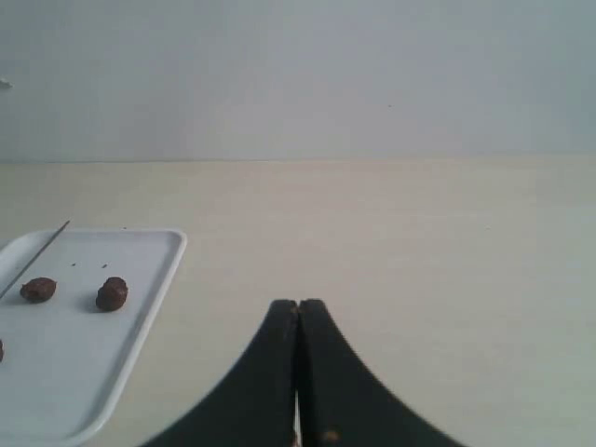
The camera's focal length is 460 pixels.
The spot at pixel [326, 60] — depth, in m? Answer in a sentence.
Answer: Measured from the camera, the spot at pixel [326, 60] is 0.62 m away.
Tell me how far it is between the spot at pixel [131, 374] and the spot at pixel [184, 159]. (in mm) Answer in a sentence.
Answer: As the crow flies, the spot at pixel [131, 374] to the spot at pixel [184, 159] is 412 mm.
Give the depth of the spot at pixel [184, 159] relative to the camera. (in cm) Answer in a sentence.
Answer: From the lens, the spot at pixel [184, 159] is about 71 cm away.
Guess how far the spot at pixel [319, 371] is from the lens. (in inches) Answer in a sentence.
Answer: Looking through the camera, the spot at pixel [319, 371] is about 3 in away.
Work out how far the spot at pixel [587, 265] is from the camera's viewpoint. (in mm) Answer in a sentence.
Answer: Relative to the camera, the spot at pixel [587, 265] sits at a depth of 457 mm.
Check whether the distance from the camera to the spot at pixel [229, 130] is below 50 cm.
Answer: nope
